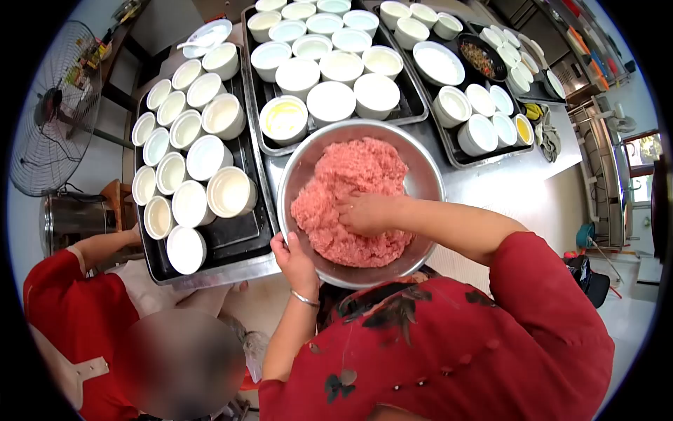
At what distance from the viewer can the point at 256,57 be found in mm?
390

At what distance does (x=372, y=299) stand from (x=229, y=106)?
1.551 ft

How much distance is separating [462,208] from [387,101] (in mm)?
271

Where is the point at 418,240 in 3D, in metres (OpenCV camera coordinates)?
(0.167, 0.064, 0.431)

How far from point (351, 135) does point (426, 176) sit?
18.1cm

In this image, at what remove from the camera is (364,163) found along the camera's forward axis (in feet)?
1.339

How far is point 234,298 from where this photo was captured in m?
1.295

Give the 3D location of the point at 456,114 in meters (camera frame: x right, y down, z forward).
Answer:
(0.282, -0.227, 0.425)

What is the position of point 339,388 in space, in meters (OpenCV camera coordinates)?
(0.001, 0.168, 0.152)

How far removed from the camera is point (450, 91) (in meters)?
0.420

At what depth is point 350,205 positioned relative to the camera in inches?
15.44

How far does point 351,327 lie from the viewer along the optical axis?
234 mm

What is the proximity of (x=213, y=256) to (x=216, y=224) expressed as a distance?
76mm

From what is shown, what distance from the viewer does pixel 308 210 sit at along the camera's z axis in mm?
395

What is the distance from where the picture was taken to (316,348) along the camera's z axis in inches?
8.70

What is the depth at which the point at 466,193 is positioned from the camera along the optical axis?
1.636ft

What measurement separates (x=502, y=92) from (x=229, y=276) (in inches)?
35.25
